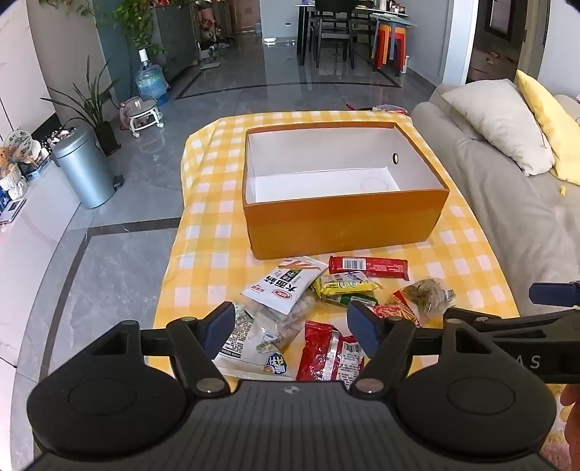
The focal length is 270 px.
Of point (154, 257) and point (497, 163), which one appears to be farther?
point (154, 257)

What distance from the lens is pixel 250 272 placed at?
394 millimetres

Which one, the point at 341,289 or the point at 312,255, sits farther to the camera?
the point at 312,255

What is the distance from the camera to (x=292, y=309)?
0.32 meters

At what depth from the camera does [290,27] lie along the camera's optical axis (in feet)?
11.28

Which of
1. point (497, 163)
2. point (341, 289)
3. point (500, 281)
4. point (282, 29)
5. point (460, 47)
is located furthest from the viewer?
point (282, 29)

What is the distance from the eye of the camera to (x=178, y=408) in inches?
1.93

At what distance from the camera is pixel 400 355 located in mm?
70

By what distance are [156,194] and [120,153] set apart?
0.70 m

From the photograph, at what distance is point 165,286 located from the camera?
1.258ft

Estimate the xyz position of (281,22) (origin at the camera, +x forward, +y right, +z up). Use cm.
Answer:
(338.6, -15.9, 364.0)

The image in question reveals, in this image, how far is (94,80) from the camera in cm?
115.1

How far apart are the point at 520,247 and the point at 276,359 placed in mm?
592

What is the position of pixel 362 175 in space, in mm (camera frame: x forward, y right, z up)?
(530, 147, 137)

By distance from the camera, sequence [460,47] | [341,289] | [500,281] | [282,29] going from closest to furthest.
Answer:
1. [341,289]
2. [500,281]
3. [460,47]
4. [282,29]

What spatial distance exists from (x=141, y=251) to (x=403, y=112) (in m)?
1.23

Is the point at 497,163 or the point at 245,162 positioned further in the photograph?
the point at 497,163

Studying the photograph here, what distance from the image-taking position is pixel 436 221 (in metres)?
0.38

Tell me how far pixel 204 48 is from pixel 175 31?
1.30 m

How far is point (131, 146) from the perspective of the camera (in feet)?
4.99

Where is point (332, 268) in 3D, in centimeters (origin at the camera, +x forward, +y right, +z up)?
(38.7, 6.0, -3.8)

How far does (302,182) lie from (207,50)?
3.94m

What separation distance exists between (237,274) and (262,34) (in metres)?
4.82
